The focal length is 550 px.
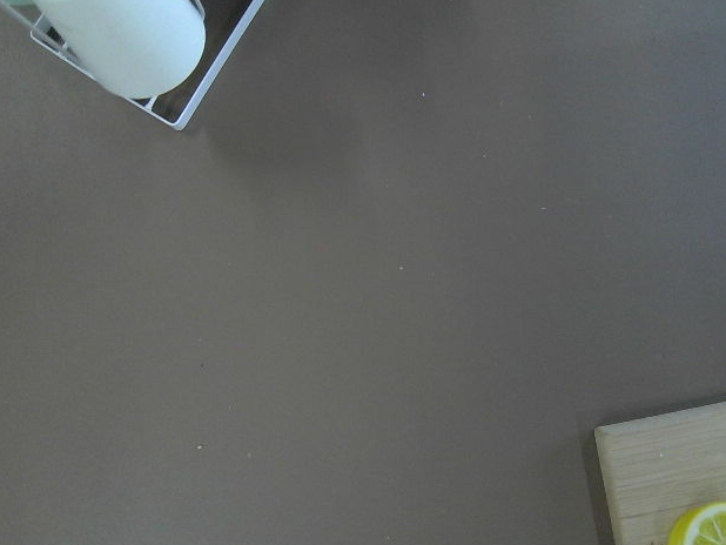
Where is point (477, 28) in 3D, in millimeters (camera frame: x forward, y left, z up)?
(423, -88, 188)

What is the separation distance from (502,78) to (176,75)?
240mm

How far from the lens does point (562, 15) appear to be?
423mm

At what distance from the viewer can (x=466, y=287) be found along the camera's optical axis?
418mm

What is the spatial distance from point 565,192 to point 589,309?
0.300 feet

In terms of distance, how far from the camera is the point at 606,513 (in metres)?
0.415

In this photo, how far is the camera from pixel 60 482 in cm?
41.5

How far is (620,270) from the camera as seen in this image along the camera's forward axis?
0.418 m

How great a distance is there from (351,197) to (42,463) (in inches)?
12.28

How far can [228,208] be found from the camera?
0.419 m

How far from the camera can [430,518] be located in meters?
0.414

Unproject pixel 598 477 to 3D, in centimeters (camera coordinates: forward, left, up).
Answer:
(41.5, -17.9, -15.6)

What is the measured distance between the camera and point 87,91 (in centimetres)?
42.2

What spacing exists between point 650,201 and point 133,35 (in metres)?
0.373

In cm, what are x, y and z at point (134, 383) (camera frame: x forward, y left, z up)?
(41.6, 17.5, -8.5)

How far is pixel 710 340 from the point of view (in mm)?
417

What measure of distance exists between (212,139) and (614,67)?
31.5 cm

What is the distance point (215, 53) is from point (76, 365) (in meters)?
0.262
